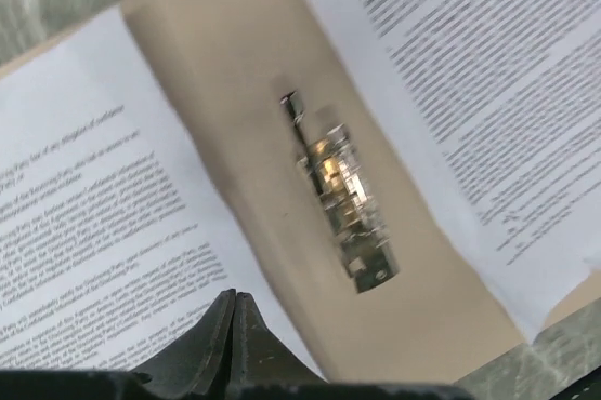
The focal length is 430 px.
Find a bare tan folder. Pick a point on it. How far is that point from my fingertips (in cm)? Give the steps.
Where the fingertips would meet: at (236, 300), depth ~ 14.9 cm
Bare tan folder: at (219, 47), depth ~ 20.9 cm
Ahead = object depth - fingertip depth = 20.9 - 14.9 = 6.0 cm
Right of the fingertips ~ -1.1 cm
Down from the fingertips ~ -11.9 cm
Total distance = sqrt(ahead**2 + right**2 + down**2) = sqrt(6.0**2 + (-1.1)**2 + (-11.9)**2) = 13.4 cm
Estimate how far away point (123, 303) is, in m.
0.243
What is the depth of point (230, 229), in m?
0.239
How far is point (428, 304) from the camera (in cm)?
28.1
